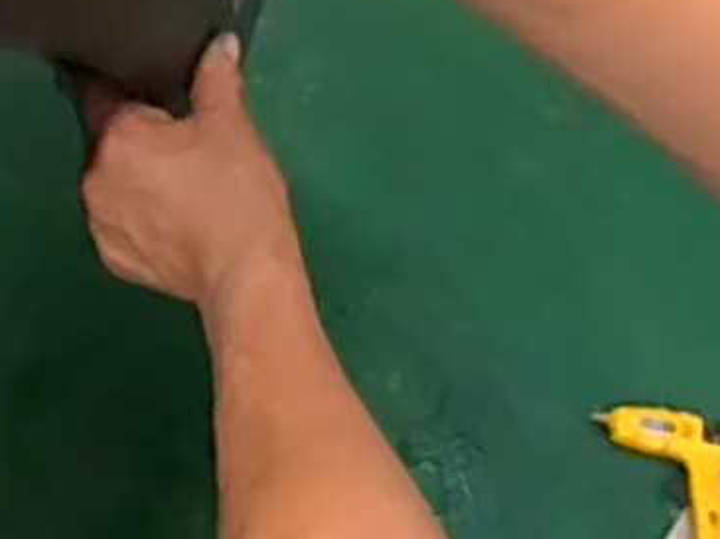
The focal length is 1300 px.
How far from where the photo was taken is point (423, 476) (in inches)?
63.83

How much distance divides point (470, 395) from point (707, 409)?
28.9 centimetres

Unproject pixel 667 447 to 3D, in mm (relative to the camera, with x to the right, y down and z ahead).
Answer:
(370, 214, 1592)

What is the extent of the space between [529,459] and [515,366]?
4.48 inches

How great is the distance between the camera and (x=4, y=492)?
1.594 meters

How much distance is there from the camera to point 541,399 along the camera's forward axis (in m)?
1.613

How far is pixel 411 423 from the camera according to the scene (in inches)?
64.70

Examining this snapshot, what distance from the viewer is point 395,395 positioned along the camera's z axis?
1.663m

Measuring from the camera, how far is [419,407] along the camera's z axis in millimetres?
1640

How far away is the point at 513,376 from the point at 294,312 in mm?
1116

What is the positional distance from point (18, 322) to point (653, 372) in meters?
0.798

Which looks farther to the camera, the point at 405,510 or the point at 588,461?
the point at 588,461

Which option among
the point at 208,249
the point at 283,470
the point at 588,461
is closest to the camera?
the point at 283,470

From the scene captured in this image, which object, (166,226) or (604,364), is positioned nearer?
(166,226)

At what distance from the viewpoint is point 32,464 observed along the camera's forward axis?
63.19 inches

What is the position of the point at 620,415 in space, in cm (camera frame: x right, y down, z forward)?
(31.6, 17.7, 160.2)

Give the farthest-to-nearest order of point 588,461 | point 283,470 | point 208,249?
point 588,461, point 208,249, point 283,470

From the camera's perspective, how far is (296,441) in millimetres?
470

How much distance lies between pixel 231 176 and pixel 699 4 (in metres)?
0.288

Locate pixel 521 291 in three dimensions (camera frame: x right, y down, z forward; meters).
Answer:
(0.200, 0.027, 1.624)

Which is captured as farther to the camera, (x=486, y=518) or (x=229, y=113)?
(x=486, y=518)

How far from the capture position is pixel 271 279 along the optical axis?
542 millimetres

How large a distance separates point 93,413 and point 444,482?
44.6cm
